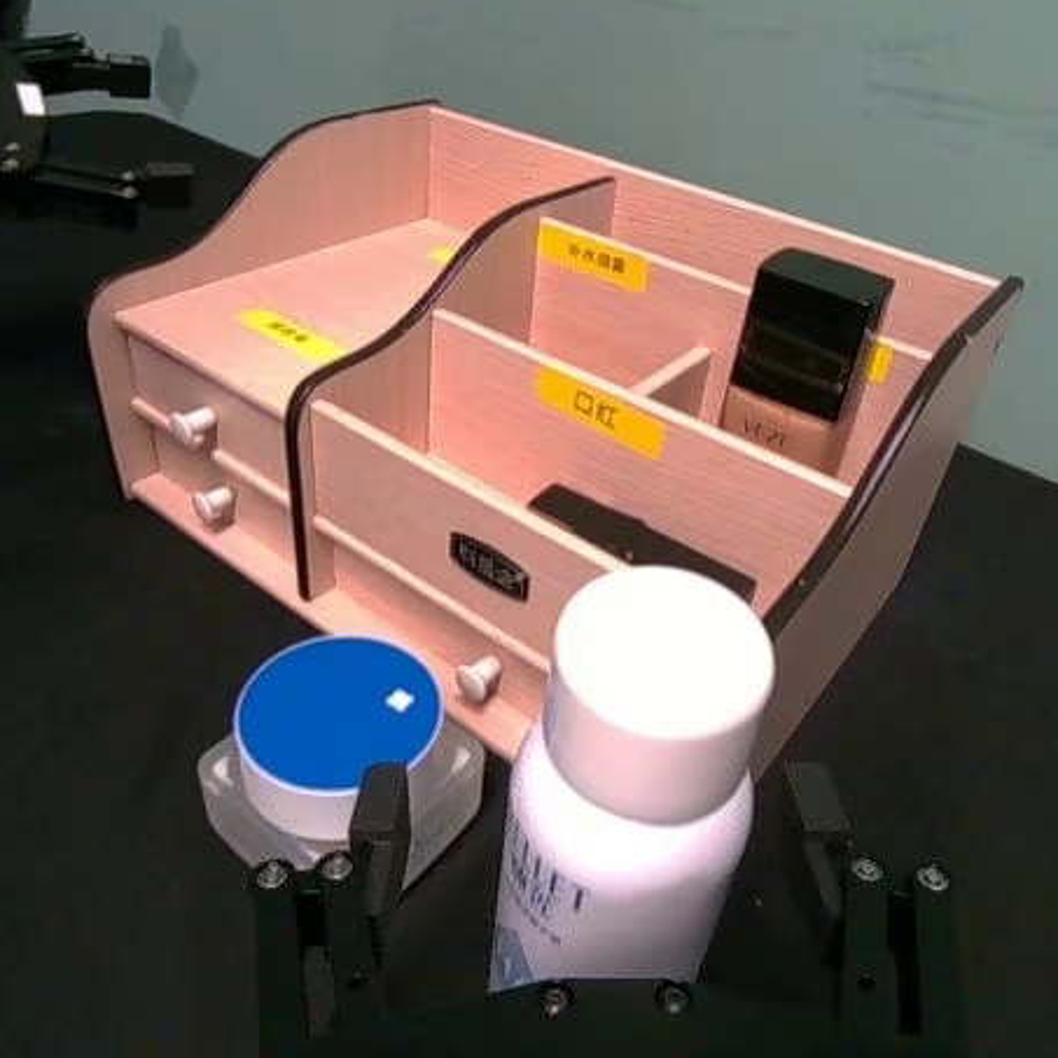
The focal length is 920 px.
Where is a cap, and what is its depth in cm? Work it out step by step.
Pixel: (664, 659)
Opposite edges: (617, 814), (688, 572)
Apparent size = sqrt((688 - 617)^2 + (814 - 572)^2) = 252 px
True size ≈ 4.0 cm
Depth = focal length * true size / apparent size = 920 * 4.0 / 252 = 14.6 cm
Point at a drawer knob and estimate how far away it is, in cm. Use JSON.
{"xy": [192, 426], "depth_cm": 33.1}
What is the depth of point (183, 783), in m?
0.28
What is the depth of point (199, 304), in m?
0.36
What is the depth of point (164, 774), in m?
0.28
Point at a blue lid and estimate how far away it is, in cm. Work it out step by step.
Pixel: (337, 706)
Opposite edges: (245, 753), (428, 670)
Apparent size = sqrt((428 - 245)^2 + (753 - 670)^2) = 201 px
True size ≈ 5.1 cm
Depth = focal length * true size / apparent size = 920 * 5.1 / 201 = 23.3 cm
